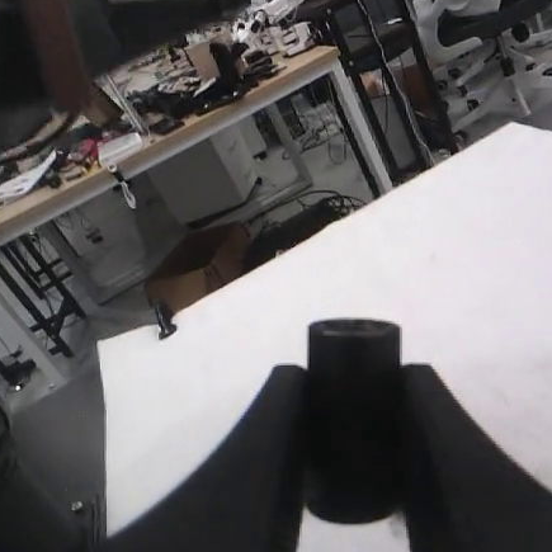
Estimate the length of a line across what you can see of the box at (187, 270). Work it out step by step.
Physical span ~ 39.5 cm
Edges: (146, 295), (247, 236)
Span in the image = sqrt((247 - 146)**2 + (295 - 236)**2) = 117 px
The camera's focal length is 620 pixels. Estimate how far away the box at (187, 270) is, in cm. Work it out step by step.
Distance = focal length * physical span / span in the image = 620 * 39.5 / 117 = 209.3 cm
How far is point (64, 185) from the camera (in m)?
1.645
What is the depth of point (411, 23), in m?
2.162
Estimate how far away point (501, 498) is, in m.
0.075
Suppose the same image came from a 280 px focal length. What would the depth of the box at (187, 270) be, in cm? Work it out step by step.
Distance = focal length * physical span / span in the image = 280 * 39.5 / 117 = 94.5 cm
